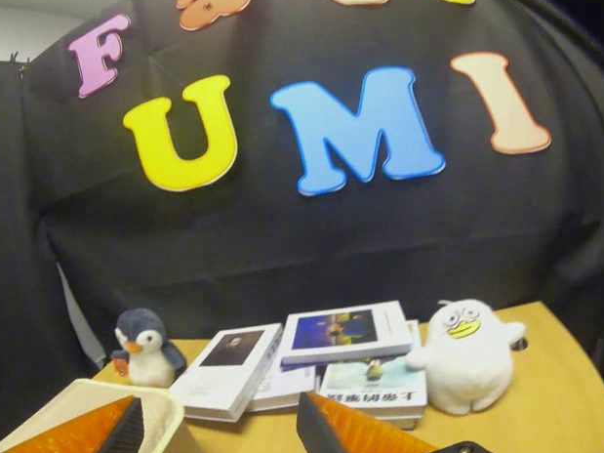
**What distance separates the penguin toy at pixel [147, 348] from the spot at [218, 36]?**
95.1 centimetres

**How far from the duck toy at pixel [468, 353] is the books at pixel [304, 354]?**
28.6 centimetres

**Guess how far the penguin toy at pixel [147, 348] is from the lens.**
53.7 centimetres

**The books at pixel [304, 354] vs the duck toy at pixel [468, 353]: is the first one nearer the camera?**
nope

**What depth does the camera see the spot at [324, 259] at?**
82.4 centimetres

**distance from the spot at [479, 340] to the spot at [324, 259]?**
48.7 centimetres

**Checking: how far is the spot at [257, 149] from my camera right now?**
80.1 centimetres

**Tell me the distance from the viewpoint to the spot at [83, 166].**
90.6 centimetres

